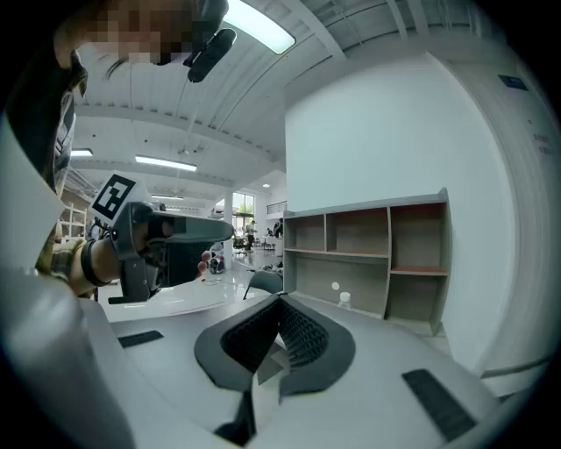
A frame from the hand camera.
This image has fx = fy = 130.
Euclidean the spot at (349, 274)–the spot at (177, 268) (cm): 79.5
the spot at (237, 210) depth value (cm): 416.5
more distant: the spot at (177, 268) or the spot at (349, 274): spot at (349, 274)
